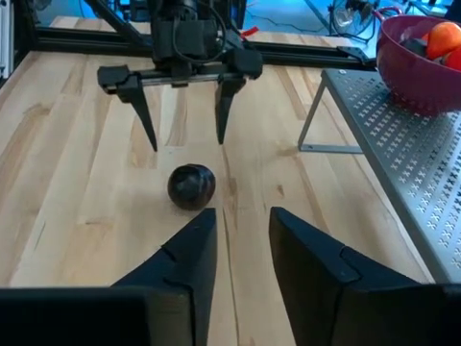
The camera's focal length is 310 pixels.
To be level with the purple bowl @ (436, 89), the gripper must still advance 21.7cm.
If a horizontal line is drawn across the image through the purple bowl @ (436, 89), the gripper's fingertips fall below it.
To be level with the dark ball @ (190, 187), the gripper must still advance 23.7cm.
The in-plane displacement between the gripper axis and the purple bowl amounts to 20.2cm right and 2.6cm up.
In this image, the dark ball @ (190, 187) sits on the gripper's left.
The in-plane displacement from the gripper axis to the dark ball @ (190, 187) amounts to 4.4cm left and 8.8cm down.
